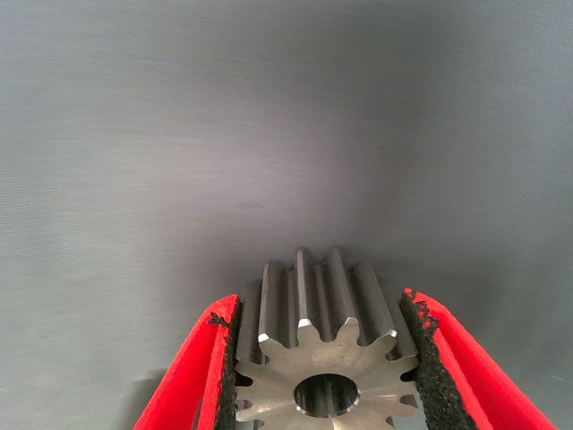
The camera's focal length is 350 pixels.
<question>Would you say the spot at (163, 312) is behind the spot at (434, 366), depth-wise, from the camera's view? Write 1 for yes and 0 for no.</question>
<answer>1</answer>
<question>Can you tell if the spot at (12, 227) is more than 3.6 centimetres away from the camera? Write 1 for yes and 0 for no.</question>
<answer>1</answer>
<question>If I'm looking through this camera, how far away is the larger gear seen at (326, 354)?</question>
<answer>7.6 centimetres.</answer>
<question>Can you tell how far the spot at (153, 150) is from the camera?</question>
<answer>8.5 centimetres.</answer>
